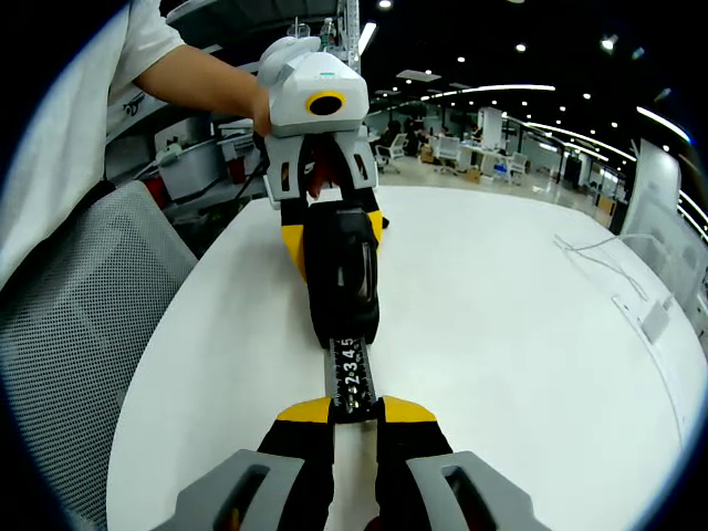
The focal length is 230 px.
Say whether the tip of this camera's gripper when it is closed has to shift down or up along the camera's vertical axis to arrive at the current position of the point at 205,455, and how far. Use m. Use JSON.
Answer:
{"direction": "down", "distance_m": 0.046}

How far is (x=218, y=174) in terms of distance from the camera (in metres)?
1.157

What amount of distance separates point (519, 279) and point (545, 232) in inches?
8.78

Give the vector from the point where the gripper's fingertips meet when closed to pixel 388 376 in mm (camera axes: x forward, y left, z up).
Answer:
(21, -17, -2)

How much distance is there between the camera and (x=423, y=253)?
27.3cm

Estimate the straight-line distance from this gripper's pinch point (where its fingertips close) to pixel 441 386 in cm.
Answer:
5.4

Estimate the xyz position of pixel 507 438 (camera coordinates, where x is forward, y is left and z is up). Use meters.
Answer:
(0.098, -0.093, -0.097)

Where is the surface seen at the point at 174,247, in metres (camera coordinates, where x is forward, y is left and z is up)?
(0.259, 0.262, 0.049)

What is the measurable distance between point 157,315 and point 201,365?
140mm

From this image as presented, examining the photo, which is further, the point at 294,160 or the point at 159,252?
the point at 159,252

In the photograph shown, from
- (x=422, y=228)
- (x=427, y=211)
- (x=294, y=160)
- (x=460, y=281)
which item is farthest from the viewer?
(x=427, y=211)

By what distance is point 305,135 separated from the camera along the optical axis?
174 millimetres

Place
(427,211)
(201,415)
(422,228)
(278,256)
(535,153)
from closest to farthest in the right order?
1. (201,415)
2. (278,256)
3. (422,228)
4. (427,211)
5. (535,153)

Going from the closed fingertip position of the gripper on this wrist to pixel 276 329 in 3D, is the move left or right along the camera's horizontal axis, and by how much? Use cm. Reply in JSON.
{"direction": "left", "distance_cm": 7.1}

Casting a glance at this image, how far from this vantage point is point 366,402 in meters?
0.111

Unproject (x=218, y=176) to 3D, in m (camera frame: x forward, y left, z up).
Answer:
(1.160, 0.855, 0.648)

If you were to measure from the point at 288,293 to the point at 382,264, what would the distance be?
0.106m

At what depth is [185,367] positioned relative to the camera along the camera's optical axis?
0.144 metres

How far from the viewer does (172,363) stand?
0.145 meters

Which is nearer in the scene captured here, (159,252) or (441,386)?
(441,386)

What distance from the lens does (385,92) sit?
413.7 centimetres

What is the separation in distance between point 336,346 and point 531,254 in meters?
0.301

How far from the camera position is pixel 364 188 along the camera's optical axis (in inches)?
7.86

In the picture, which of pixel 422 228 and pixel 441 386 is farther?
pixel 422 228

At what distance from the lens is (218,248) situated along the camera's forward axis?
314 millimetres

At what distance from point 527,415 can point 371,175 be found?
231mm

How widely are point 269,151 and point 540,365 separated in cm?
28.7
